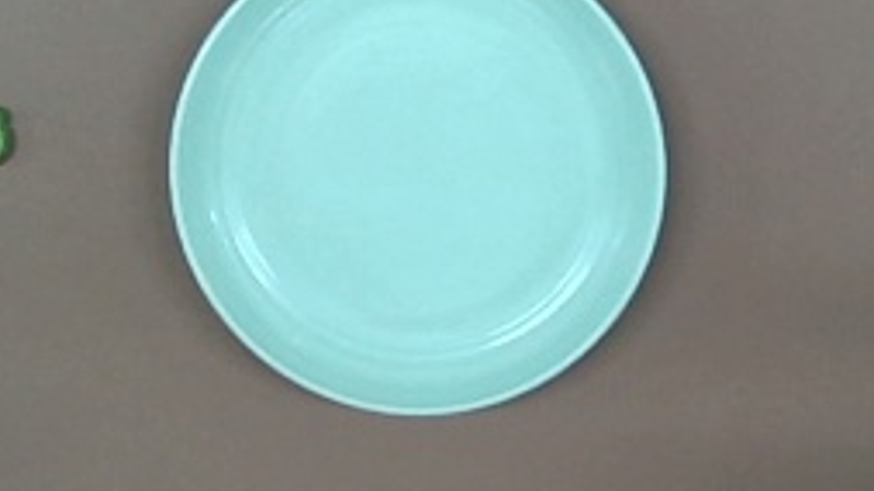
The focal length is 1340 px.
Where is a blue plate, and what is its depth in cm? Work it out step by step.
Pixel: (416, 153)
Edge pixels: (199, 279), (638, 60)
Apparent size = sqrt((638 - 199)^2 + (279 - 60)^2) = 491 px
True size: about 19.9 cm
Distance = focal length * true size / apparent size = 1340 * 19.9 / 491 = 54.3 cm
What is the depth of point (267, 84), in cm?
54.9
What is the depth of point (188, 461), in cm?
59.0
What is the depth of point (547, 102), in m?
0.552
